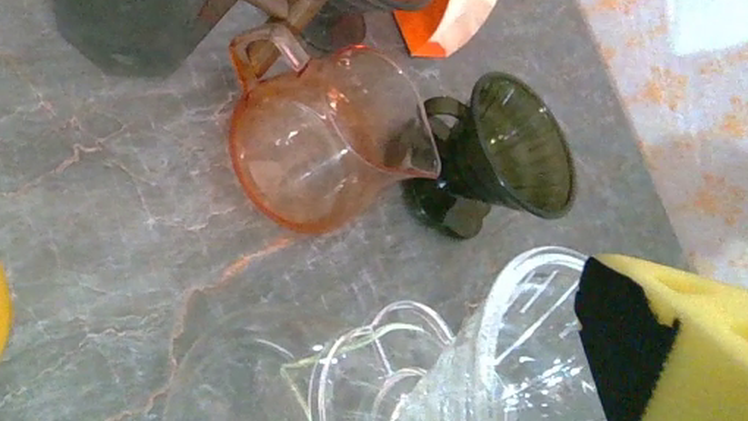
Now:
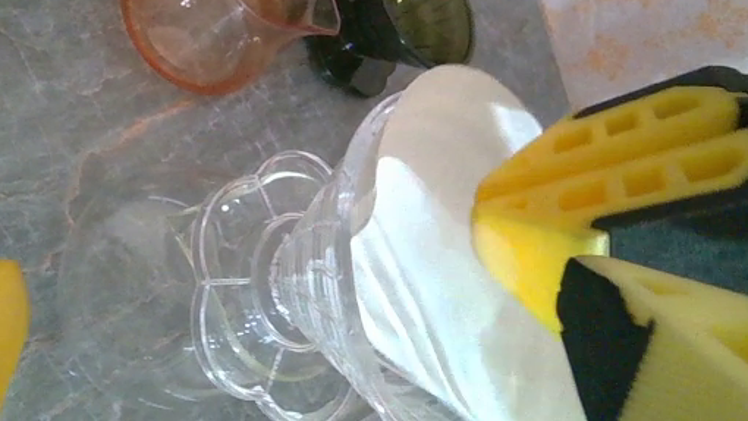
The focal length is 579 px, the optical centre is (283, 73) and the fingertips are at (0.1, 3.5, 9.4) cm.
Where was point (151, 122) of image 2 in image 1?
[252, 260]
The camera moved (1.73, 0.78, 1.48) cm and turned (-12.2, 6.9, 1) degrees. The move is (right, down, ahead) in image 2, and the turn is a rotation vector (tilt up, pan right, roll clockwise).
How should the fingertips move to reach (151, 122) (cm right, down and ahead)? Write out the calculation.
In image 1: (252, 260)
Lens distortion: small
With the camera's turn undone = (252, 260) rotated by (12.2, -6.9, -1) degrees = (186, 133)
Disparity in x = 186 - 151 = 35 px
Pixels from centre = 186 - 283 = -97 px
Depth = (focal length · move right - pixels from centre · move ahead) / disparity = (579 · 1.73 - (-97) · 1.48) / 35 = (1001.67 - (-143.56)) / 35 = 1145.23 / 35 = 32.7 cm
Right of the camera = (x - centre x) · depth / focal length = (151 - 283) · 32.7 / 579 = -7.5 cm
Down from the camera = (y - centre y) · depth / focal length = (122 - 73) · 32.7 / 579 = 2.8 cm
From the fingertips = (right, down, depth) - fingertips = (-7.5, 2.8, 32.7) - (0.1, 3.5, 9.4) = (-7.6, -0.7, 23.3) cm
Is that point where the fingertips would close? no
